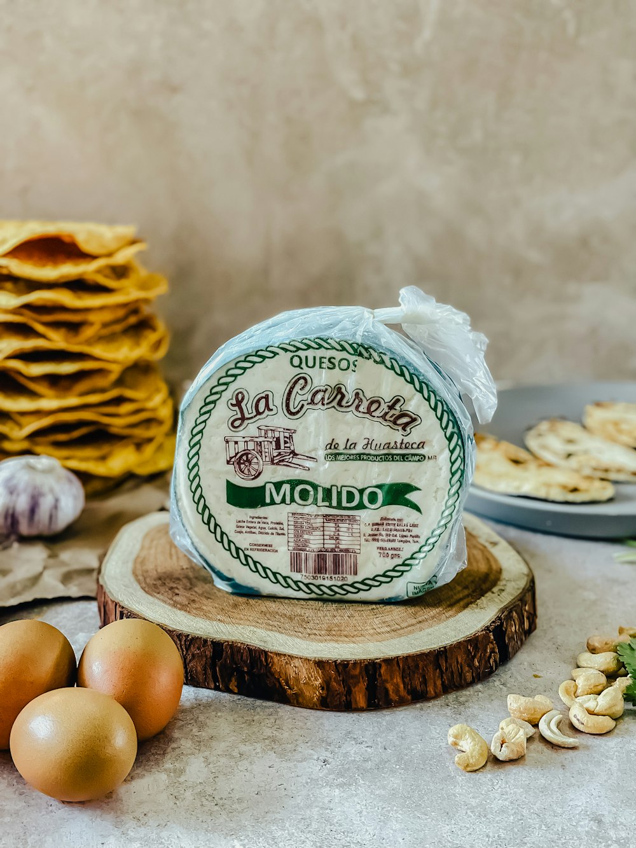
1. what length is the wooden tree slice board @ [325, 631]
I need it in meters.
Around 0.206 m
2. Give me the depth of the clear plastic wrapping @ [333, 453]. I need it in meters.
Around 0.612 m
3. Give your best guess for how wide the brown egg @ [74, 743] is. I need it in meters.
Around 0.045 m
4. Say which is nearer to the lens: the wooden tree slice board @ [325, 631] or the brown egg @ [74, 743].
The brown egg
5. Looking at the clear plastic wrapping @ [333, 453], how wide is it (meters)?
Around 0.160 m
